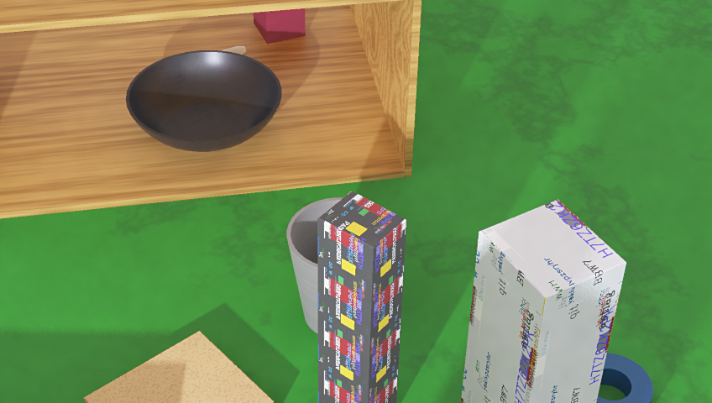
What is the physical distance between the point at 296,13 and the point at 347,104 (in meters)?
0.13

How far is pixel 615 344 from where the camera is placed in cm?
101.8

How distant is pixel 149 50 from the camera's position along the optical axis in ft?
4.29

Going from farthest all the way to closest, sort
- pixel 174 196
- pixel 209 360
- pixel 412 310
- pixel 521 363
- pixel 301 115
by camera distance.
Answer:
pixel 301 115 → pixel 174 196 → pixel 412 310 → pixel 209 360 → pixel 521 363

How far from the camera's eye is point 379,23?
1213mm

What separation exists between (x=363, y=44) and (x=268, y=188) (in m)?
0.24

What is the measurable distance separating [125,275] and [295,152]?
21.1cm

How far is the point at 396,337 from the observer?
903 millimetres

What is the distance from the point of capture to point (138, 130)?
1.21 meters

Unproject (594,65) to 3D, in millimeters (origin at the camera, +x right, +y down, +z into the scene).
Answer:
(247, -140, 1314)

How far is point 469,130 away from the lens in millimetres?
1227

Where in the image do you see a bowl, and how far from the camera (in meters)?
(204, 99), 1.240 meters

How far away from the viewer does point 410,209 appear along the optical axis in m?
1.14

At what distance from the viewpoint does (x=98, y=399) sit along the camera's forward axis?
938 millimetres

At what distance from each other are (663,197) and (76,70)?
588mm

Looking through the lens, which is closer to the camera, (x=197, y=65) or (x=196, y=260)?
(x=196, y=260)

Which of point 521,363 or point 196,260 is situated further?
point 196,260

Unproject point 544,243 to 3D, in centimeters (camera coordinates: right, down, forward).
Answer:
(12.0, 2.6, 81.1)
